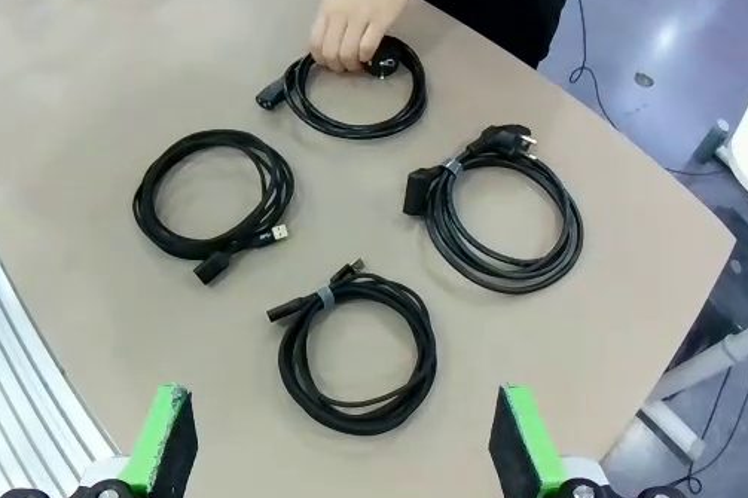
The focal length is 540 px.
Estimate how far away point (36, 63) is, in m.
0.646
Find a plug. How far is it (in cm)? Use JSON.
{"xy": [421, 177], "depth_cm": 48.3}
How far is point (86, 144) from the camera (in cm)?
57.0
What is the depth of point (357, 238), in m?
0.496
